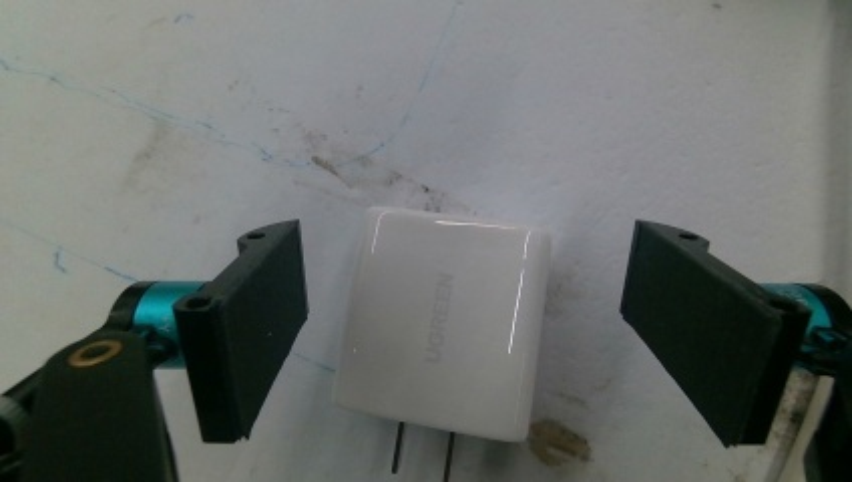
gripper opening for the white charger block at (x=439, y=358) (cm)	4.5
